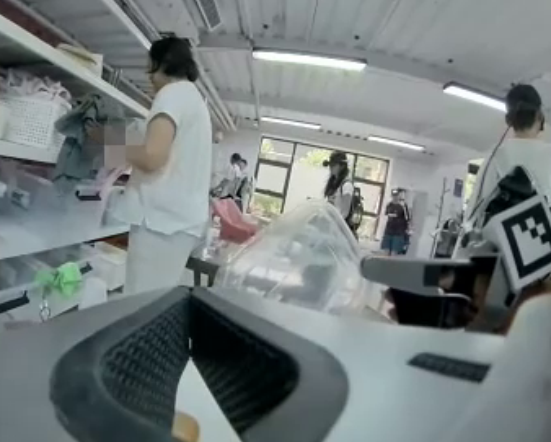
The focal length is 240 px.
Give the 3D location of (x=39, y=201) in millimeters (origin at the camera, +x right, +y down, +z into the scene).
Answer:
(-1011, -40, 755)

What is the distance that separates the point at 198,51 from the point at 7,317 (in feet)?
10.625

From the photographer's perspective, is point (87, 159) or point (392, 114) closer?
point (87, 159)

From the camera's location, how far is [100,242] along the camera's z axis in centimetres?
158.3

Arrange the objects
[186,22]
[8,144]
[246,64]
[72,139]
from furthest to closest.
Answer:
1. [246,64]
2. [186,22]
3. [72,139]
4. [8,144]

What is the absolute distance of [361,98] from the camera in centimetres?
396.5

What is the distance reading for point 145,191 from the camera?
864 millimetres

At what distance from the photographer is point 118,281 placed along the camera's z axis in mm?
1468

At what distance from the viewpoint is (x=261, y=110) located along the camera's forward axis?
14.784 feet

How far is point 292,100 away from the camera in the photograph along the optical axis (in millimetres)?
4352

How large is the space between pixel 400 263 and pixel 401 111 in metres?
4.894

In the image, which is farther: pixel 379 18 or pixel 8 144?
pixel 379 18

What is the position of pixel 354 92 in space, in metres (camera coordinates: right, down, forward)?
(1.363, -1.950, 3.748)

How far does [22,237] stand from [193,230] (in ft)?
2.611

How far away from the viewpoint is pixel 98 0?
0.677 meters

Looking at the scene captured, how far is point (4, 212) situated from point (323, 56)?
2.940 meters

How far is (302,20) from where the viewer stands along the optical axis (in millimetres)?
2173

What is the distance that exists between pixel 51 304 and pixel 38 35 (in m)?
1.635

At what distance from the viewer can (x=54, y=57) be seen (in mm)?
553

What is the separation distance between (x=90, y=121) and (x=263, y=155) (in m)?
4.363

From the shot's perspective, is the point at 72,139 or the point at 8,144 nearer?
the point at 8,144

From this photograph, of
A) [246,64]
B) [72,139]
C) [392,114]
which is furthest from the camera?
[392,114]

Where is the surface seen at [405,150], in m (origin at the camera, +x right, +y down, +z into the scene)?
(2.955, -1.421, 5.513)
